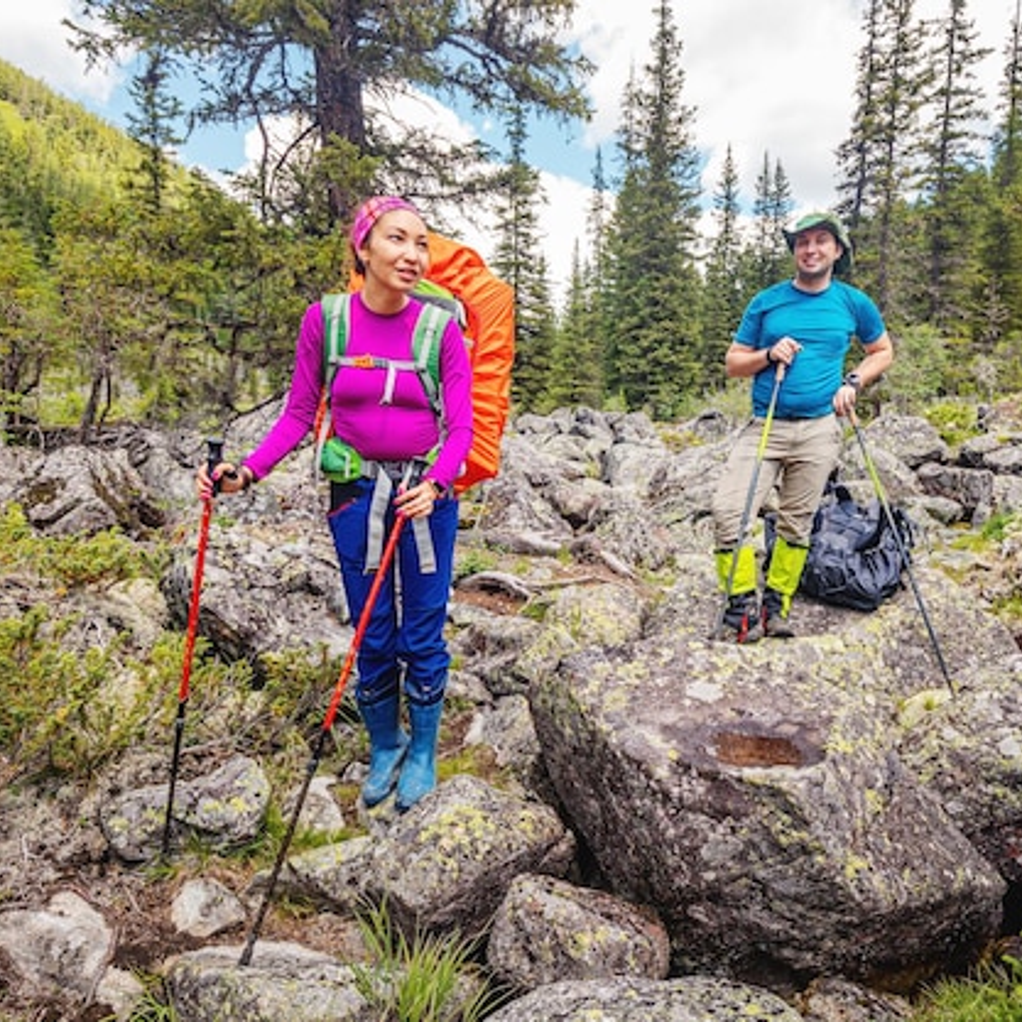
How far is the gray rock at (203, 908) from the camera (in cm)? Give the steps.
Edge pixels: (169, 910), (246, 910)
True span ≈ 31.2 cm
Span in the image = 246 - 169 = 77 px
Focal length ≈ 710 px
Distance from the camera = focal length × true span / span in the image = 710 × 31.2 / 77 = 287.7 cm
